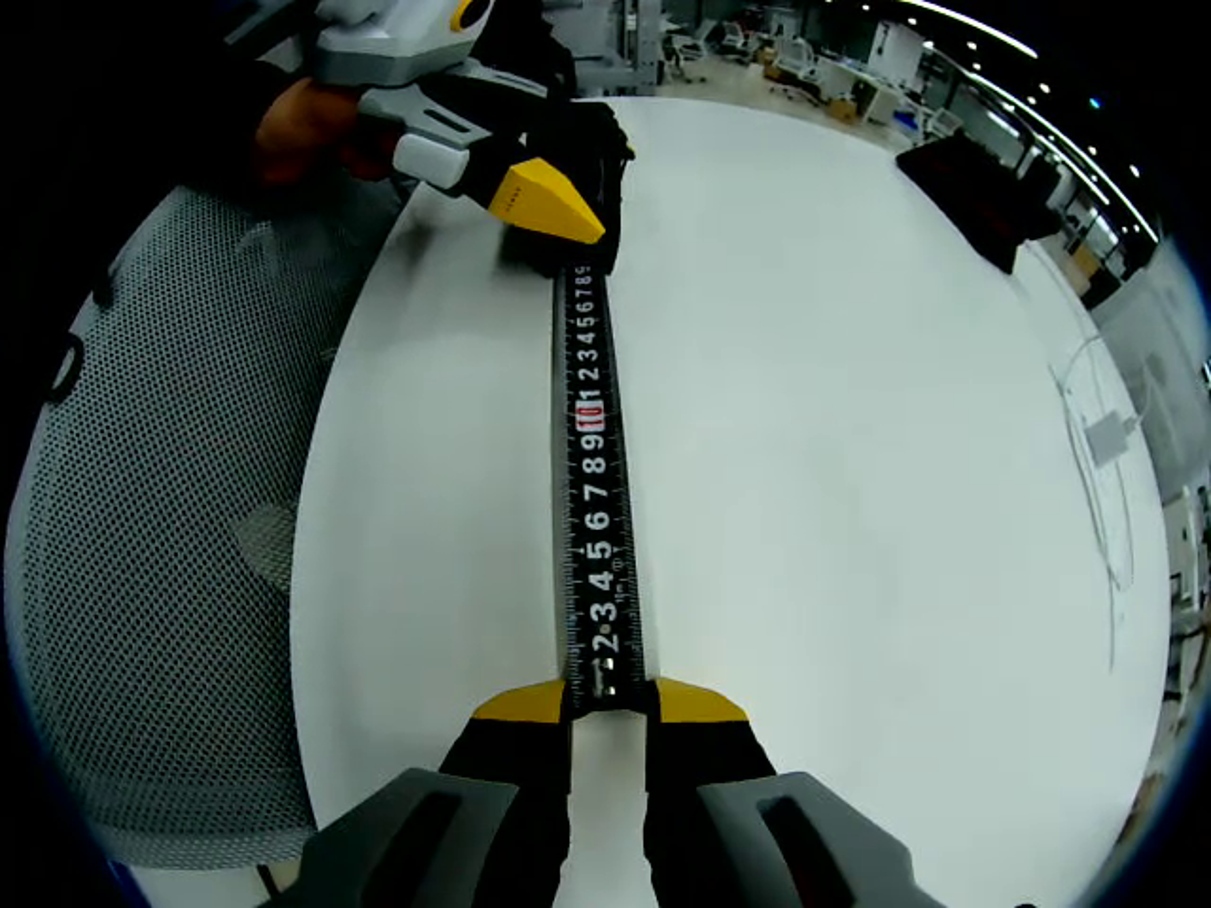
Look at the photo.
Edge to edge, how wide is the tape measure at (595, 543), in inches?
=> 0.9 in.
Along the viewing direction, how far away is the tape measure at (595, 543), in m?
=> 0.122 m.
